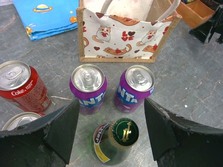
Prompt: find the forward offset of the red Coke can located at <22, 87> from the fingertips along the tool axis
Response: 4.8 centimetres

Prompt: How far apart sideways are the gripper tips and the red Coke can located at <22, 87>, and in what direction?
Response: 13.7 centimetres left

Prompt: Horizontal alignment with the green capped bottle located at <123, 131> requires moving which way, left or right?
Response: right

